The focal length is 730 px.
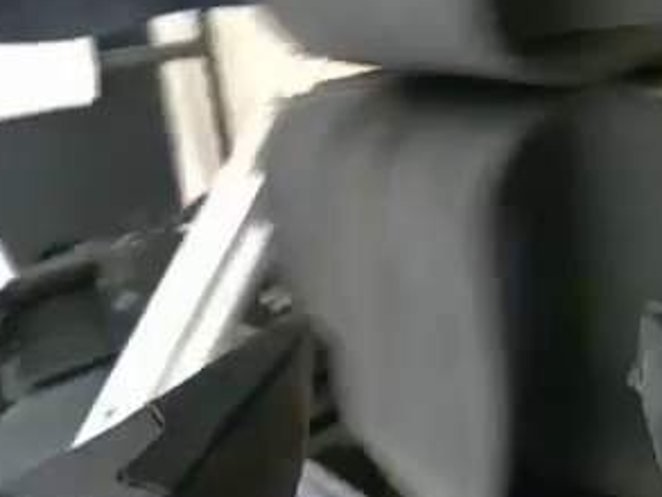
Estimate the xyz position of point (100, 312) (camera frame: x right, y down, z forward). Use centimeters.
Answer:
(-13.8, 3.8, 45.9)

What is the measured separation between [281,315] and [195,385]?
0.622 feet

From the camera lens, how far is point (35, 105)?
6.191ft

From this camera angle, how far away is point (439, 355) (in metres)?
0.160

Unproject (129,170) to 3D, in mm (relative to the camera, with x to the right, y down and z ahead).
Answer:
(-542, -215, 2053)

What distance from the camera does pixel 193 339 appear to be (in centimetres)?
24.9

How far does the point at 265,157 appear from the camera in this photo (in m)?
0.241

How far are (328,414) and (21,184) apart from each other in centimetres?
183.7

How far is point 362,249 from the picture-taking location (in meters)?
0.181

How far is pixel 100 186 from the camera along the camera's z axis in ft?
6.633

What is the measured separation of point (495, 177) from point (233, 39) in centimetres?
174.9

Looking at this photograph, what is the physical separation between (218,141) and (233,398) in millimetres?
1962

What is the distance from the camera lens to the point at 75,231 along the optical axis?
2.007 m

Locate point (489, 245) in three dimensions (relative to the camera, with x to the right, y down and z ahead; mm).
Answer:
(31, -1, 138)

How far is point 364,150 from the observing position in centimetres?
17.8

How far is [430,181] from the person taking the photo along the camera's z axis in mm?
152

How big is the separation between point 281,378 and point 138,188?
2.065 metres
